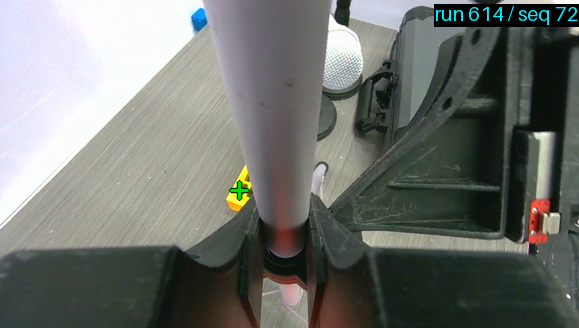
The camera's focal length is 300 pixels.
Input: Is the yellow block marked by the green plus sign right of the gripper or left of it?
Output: Left.
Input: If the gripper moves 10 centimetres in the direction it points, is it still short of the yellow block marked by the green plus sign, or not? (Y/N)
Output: Y.
